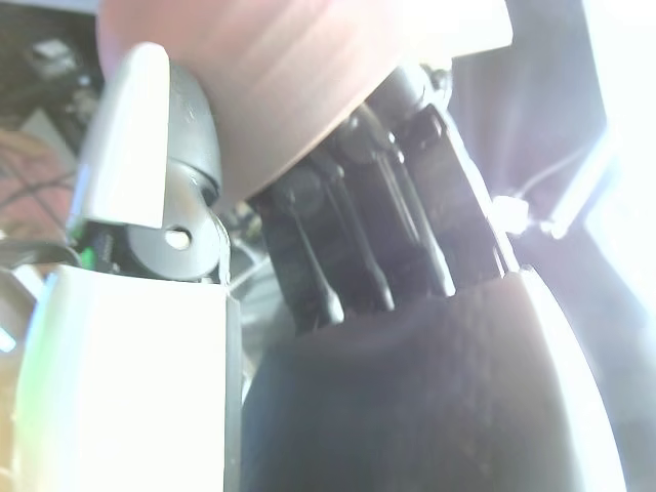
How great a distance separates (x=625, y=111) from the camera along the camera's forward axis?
1.666 ft
